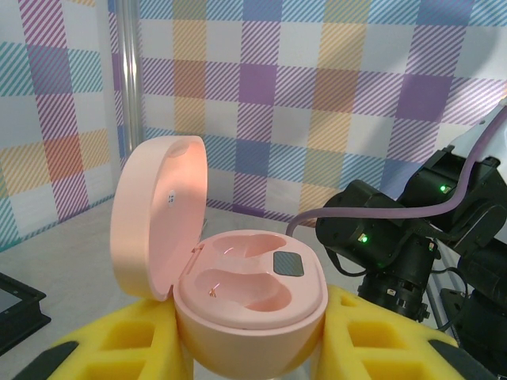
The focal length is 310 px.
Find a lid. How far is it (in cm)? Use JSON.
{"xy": [159, 206], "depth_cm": 8.2}
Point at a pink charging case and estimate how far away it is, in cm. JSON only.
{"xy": [249, 289], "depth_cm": 7.9}
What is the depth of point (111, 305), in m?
0.434
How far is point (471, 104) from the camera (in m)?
0.605
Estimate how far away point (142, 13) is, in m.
0.754
